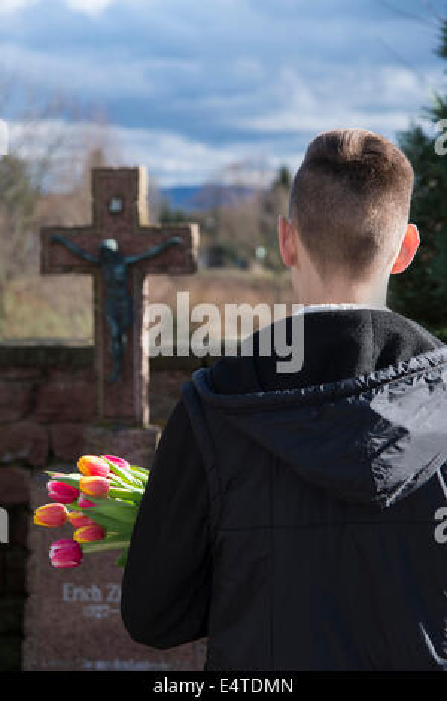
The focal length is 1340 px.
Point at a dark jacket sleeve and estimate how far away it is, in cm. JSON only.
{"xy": [169, 545], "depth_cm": 178.2}
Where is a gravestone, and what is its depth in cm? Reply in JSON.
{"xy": [118, 424], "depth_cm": 315.9}
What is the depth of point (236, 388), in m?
1.773
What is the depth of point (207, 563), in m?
1.808
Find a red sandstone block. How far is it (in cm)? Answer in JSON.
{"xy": [66, 401], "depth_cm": 341.9}
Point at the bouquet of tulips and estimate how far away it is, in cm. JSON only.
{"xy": [93, 507], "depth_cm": 195.6}
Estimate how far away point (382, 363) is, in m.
1.778
